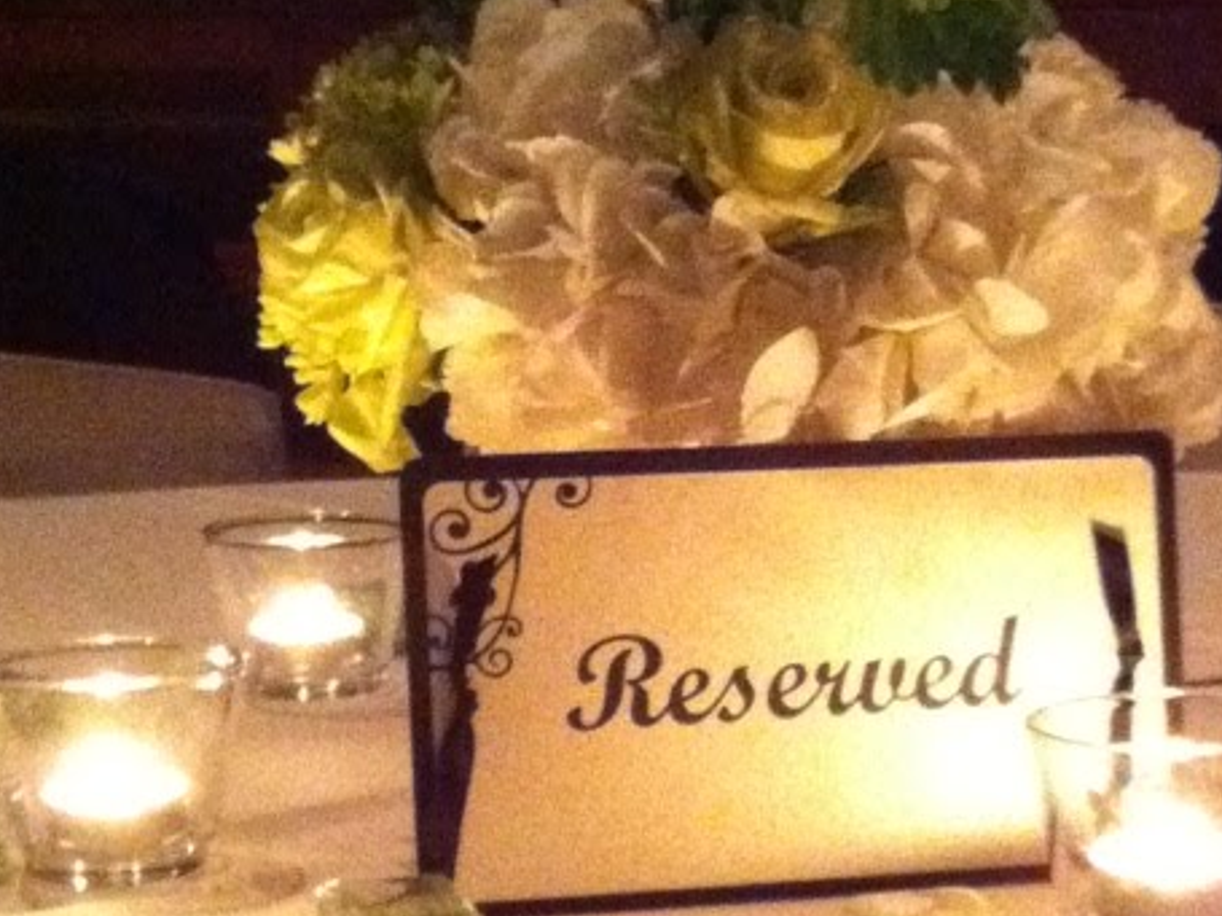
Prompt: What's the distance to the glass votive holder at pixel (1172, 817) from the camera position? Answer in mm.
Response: About 1069 mm.

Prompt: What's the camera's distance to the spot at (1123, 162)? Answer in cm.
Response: Its depth is about 115.4 cm.

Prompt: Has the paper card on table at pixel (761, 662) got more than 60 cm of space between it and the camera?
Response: yes

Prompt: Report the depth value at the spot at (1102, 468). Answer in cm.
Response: Depth: 114.2 cm.

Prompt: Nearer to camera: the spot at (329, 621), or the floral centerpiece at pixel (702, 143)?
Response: The floral centerpiece at pixel (702, 143) is nearer the lens.

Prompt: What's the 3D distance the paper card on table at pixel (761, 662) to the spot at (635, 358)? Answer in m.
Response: Straight line: 0.081 m.

